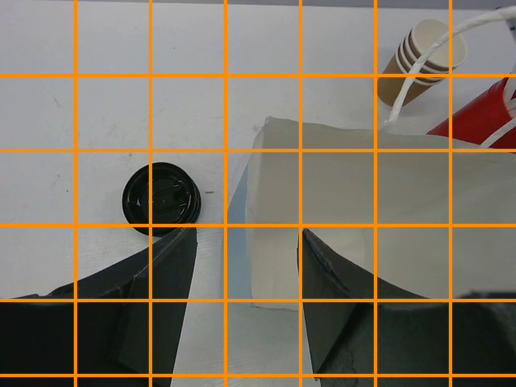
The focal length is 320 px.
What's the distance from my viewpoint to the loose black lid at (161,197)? 392 mm
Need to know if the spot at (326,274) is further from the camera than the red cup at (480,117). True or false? false
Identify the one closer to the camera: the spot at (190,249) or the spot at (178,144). the spot at (190,249)
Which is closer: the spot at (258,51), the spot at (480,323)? the spot at (480,323)
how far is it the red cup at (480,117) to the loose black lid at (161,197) 447 mm
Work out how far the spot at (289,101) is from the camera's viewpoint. 528 mm
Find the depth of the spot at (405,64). 468 mm
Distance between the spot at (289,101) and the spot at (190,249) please 434 mm
